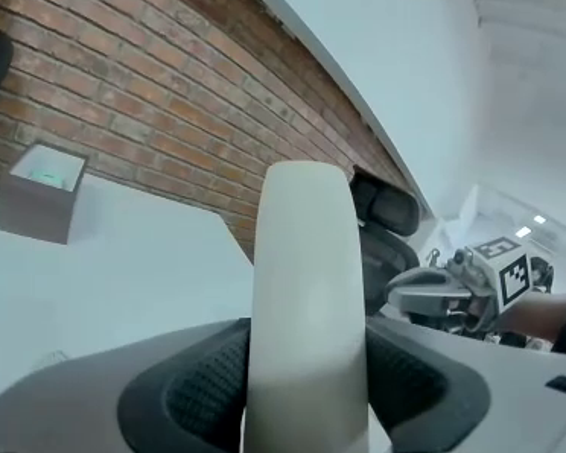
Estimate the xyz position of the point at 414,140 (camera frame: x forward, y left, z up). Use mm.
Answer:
(1229, -816, 528)

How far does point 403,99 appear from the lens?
3.182 ft

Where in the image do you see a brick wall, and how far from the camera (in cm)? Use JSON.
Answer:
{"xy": [117, 43], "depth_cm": 42.3}

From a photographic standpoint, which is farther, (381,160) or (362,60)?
(381,160)

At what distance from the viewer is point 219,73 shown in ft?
2.024

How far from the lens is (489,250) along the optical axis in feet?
0.800

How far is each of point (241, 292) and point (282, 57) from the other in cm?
76.9

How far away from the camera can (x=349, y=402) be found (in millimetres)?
74

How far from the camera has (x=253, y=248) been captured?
1119mm

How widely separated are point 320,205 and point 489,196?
5372 mm

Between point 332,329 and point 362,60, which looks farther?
point 362,60

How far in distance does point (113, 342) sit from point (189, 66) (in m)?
0.691

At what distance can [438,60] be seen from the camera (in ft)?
3.147

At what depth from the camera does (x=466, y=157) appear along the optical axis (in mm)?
2119

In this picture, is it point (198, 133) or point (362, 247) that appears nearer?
point (198, 133)

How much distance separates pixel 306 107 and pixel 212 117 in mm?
394

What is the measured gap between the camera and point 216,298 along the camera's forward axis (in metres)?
0.453

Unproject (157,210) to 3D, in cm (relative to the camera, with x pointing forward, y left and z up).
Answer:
(61.7, 35.8, 4.1)
